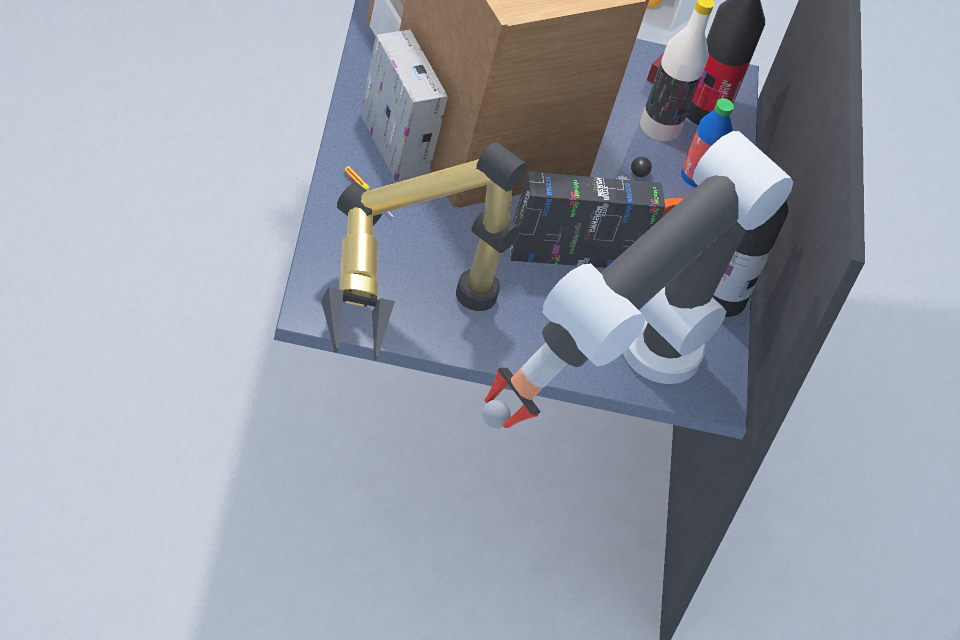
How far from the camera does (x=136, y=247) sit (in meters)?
4.02

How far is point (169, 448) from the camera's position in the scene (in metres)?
3.73

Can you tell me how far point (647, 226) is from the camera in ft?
10.75

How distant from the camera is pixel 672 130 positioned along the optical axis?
3.56m

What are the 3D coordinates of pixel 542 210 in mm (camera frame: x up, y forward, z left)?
(178, 3228, -102)

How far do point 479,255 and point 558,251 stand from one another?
0.20 m

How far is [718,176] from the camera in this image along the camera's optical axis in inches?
115.50

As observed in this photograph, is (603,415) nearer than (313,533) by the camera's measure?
No

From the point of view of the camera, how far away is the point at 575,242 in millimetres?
3294

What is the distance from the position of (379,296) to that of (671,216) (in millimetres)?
554

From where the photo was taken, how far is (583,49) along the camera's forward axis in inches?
125.49

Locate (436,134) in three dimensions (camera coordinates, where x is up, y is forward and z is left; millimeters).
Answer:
(312, 3334, 73)

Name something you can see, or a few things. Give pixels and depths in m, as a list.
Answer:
- box [403, 104]: 3.284 m
- ball [641, 166]: 3.479 m

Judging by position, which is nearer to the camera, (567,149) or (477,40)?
(477,40)

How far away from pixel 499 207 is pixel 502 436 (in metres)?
0.94

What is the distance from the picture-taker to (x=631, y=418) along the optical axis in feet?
13.07

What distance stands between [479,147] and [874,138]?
1681 mm
